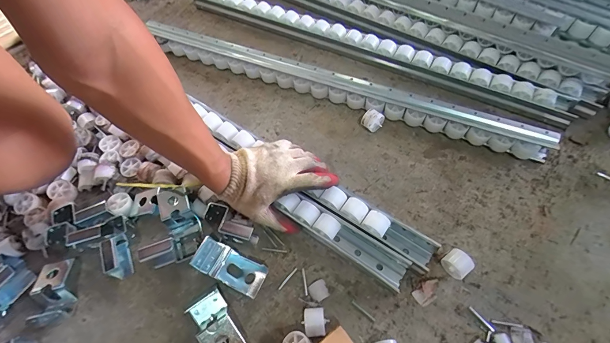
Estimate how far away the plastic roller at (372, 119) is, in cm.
56.9
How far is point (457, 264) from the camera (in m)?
0.428
